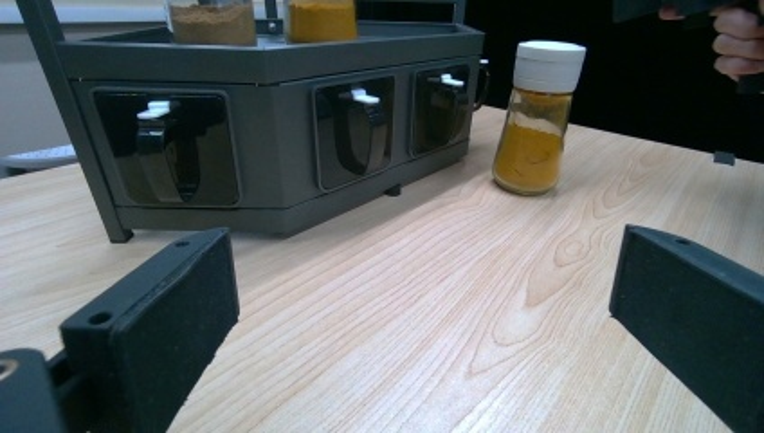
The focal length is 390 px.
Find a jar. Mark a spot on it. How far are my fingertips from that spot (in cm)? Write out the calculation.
Where the fingertips would meet: at (417, 239), depth ≈ 11.2 cm
Jar: at (548, 60), depth ≈ 33.0 cm
Forward = object depth - fingertip depth = 33.0 - 11.2 = 21.8 cm
Right of the fingertips ≈ 13.2 cm
Down from the fingertips ≈ -13.9 cm
Distance = √(forward² + right² + down²) = √(21.8² + 13.2² + (-13.9)²) = 29.0 cm
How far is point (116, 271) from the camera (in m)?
0.27
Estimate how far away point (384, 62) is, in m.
0.32
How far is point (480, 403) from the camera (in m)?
0.19
